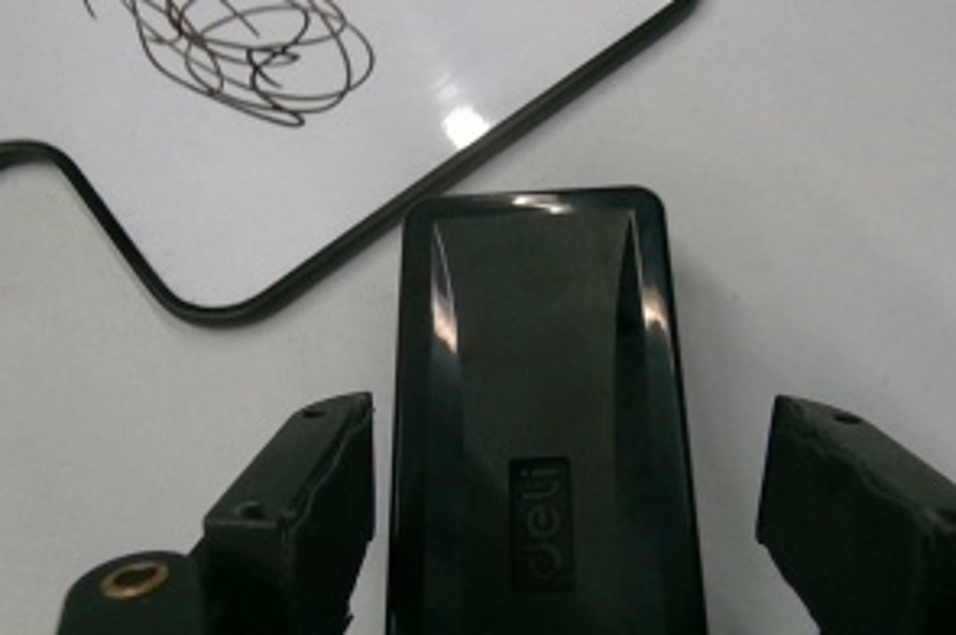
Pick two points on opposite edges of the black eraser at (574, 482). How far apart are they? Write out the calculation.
Real size: about 3.9 cm
Edge pixels: (396, 482), (688, 482)
Size in pixels = 688 - 396 = 292 px
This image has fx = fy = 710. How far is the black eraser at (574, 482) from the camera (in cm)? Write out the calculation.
Distance from the camera = focal length * real size / size in pixels = 710 * 3.9 / 292 = 9.5 cm
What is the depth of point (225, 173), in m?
0.17
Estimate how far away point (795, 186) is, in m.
0.16
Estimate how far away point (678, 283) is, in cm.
15.2
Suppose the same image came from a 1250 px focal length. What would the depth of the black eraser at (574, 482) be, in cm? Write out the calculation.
Distance from the camera = focal length * real size / size in pixels = 1250 * 3.9 / 292 = 16.7 cm
